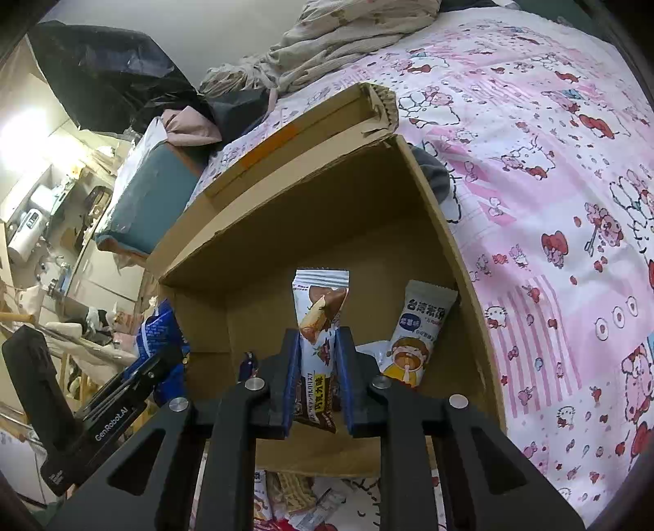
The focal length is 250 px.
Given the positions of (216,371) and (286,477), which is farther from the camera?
(216,371)

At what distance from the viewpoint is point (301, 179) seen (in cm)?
15.8

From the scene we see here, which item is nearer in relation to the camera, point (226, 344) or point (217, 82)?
point (226, 344)

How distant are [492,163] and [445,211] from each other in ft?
0.265

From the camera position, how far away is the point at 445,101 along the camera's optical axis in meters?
0.275

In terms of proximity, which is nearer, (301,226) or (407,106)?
(301,226)

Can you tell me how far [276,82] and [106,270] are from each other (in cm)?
238.8

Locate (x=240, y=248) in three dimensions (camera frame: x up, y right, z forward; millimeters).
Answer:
(21, -68, 220)

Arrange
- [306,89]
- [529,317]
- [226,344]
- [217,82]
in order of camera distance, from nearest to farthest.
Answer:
1. [529,317]
2. [226,344]
3. [306,89]
4. [217,82]

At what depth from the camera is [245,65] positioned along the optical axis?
0.819m

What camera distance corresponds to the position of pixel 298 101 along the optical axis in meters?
0.639

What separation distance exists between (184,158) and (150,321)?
0.797 metres

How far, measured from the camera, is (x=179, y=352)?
7.28 inches

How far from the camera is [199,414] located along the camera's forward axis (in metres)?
0.067

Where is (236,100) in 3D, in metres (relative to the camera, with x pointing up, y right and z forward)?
(0.611, -0.285, 0.712)

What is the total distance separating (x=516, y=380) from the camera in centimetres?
12.9

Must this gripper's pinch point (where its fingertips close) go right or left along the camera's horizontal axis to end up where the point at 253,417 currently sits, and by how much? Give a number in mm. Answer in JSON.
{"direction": "left", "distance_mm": 21}

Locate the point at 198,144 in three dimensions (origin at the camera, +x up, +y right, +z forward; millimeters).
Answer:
(458, -428, 752)

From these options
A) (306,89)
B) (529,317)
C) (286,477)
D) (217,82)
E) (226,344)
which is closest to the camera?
(529,317)

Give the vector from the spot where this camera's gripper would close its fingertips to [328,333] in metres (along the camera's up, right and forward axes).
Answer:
(0.009, 0.004, -0.018)

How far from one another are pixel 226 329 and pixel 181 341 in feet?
0.399

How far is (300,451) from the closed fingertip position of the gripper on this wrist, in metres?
0.099

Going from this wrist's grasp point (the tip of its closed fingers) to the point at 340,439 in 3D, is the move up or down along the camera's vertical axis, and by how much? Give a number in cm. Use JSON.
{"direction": "down", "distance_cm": 9.3}

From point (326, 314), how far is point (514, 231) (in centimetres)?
18.5

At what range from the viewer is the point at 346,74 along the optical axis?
0.523 meters

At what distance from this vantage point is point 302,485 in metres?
0.173

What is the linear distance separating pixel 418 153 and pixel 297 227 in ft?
0.499
